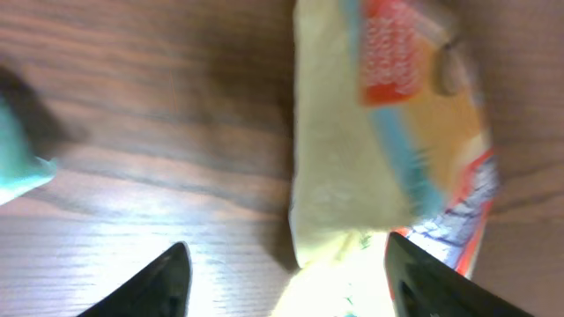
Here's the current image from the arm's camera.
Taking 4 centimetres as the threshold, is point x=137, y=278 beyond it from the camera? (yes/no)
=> yes
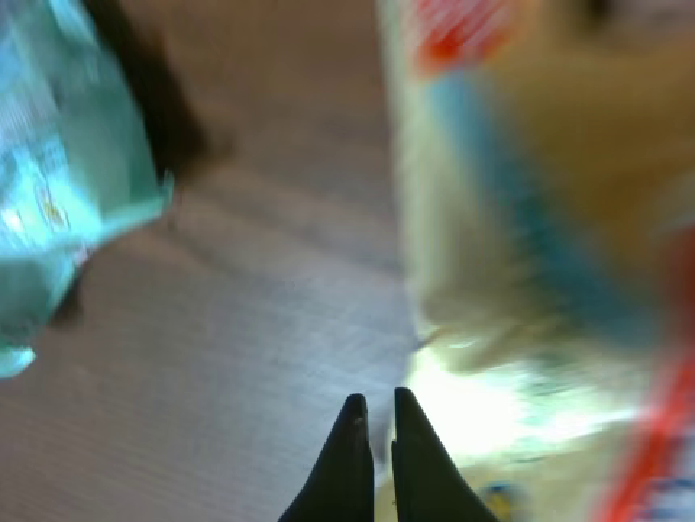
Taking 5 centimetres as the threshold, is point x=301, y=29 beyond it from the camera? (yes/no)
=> yes
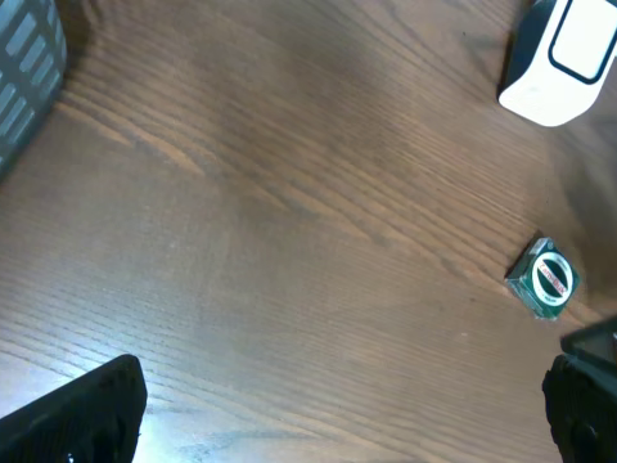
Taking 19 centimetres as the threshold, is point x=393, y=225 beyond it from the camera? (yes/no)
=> yes
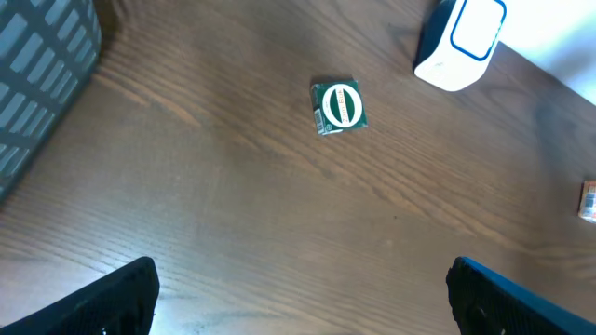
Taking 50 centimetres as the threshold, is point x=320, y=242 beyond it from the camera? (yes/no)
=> no
